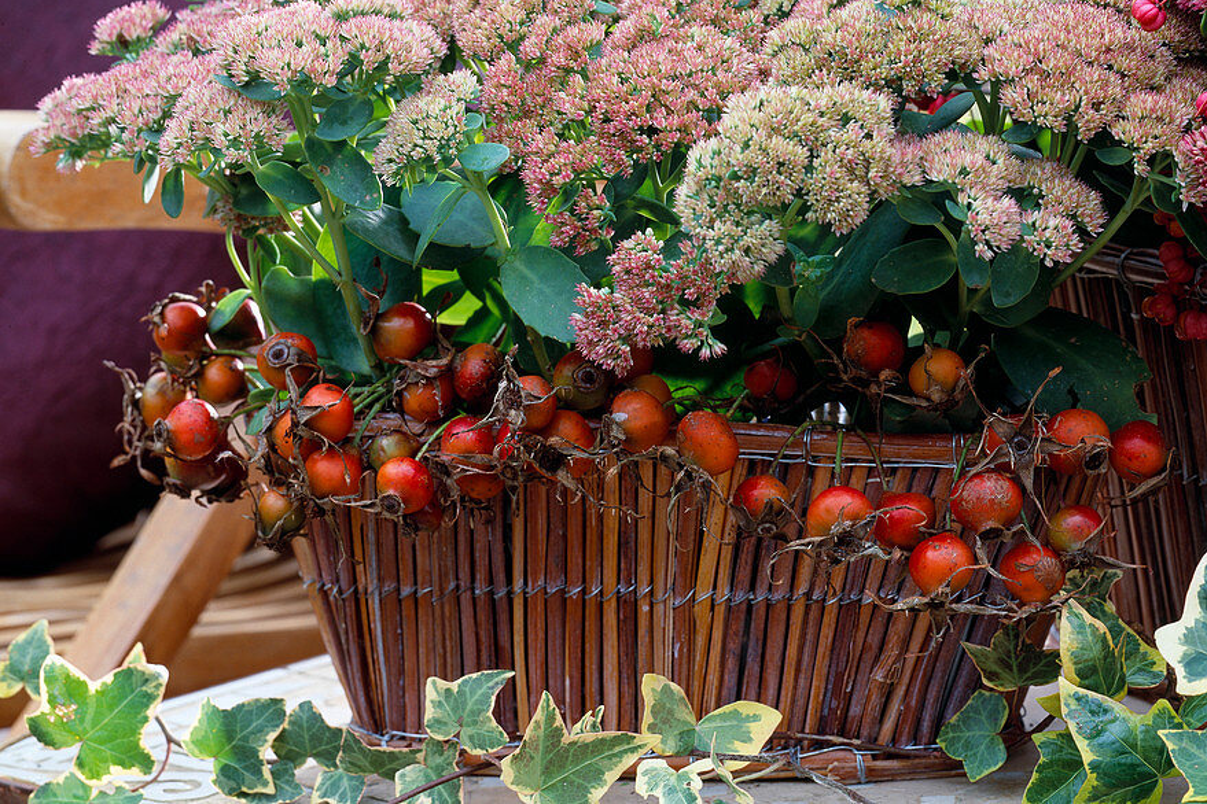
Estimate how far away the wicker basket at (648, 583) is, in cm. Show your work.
Edges: (307, 577), (998, 618)
True span ~ 21.3 cm
Span in the image = sqrt((998 - 307)**2 + (618 - 577)**2) = 692 px
Focal length ~ 4620 px
Depth = focal length * true span / span in the image = 4620 * 21.3 / 692 = 142.2 cm
